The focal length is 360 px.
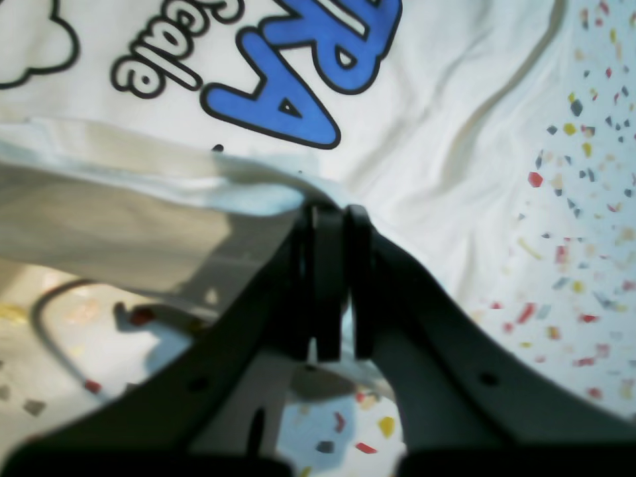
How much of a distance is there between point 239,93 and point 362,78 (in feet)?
0.26

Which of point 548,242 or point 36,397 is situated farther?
point 548,242

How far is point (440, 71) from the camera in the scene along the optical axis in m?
0.24

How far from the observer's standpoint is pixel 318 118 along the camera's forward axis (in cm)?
21.8

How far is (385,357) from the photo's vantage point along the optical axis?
0.281 feet

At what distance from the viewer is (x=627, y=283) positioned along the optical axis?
0.30 metres

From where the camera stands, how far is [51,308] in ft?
0.56

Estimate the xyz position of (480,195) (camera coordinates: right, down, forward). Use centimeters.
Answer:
(11.6, -3.1, 25.2)

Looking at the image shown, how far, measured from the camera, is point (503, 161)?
0.847 ft

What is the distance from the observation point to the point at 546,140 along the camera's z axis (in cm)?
27.1

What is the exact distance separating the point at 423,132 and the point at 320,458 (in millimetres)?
213

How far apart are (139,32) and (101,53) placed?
0.070 ft

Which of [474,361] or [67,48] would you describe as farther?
[67,48]

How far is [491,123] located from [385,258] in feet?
0.72

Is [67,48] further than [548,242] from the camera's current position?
No

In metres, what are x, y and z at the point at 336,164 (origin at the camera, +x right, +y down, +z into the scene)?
(0.012, -0.045, 0.221)

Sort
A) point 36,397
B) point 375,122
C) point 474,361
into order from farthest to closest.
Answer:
1. point 375,122
2. point 36,397
3. point 474,361

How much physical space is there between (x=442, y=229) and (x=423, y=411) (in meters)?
0.19

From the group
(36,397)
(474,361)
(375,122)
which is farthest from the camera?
(375,122)

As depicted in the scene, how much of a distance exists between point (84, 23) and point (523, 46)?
0.28 m

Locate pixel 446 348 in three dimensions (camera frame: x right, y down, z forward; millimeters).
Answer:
(22, 19, 62)

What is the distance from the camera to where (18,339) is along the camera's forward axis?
164 millimetres

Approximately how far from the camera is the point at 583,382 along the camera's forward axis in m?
0.28
